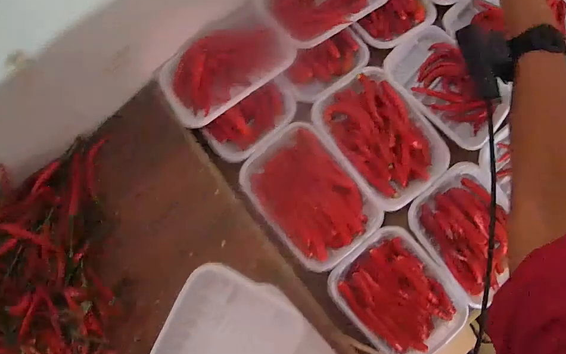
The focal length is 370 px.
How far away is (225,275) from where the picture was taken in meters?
0.253

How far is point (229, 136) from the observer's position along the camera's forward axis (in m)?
0.368

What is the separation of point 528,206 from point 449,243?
0.123 m

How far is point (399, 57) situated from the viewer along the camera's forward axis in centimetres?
35.5

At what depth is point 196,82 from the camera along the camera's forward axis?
0.356 metres

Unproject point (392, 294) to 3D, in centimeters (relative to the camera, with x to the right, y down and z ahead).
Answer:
(10.3, 11.1, 32.4)

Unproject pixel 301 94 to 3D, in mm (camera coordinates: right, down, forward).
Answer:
(19, -83, 362)

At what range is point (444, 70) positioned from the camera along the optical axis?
1.167 ft

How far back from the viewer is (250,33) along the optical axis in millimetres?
350

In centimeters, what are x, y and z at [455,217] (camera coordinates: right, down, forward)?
(16.6, 3.9, 32.4)

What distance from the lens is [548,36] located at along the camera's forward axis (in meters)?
0.224

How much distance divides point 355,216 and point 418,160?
0.082 metres

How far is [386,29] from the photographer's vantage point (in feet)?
1.170

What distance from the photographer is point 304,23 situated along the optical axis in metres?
0.348
